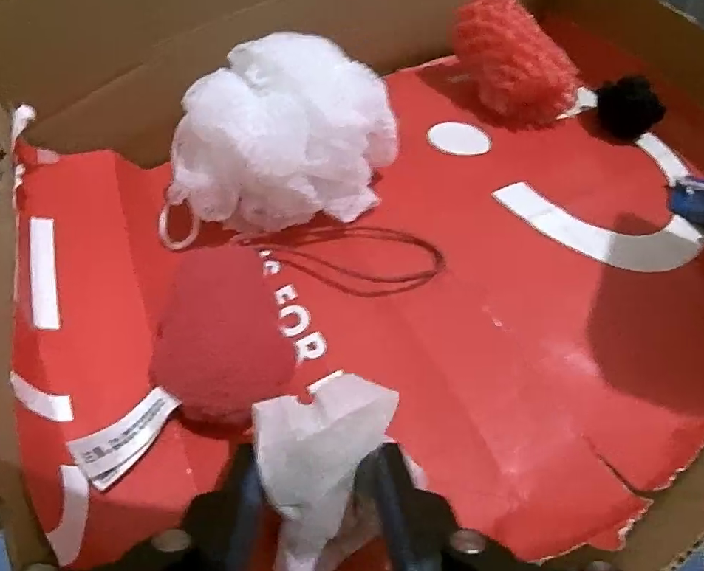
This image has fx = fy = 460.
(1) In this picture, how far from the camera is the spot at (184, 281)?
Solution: Looks like 14.4 cm.
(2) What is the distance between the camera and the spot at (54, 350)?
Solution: The depth is 12.4 cm.
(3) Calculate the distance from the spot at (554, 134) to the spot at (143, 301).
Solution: Somewhere around 21.8 cm.
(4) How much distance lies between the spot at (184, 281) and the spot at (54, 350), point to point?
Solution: That's roughly 5.1 cm.
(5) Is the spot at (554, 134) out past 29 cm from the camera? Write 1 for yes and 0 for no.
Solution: 0
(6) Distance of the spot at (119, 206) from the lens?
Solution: It's about 18.2 cm away.
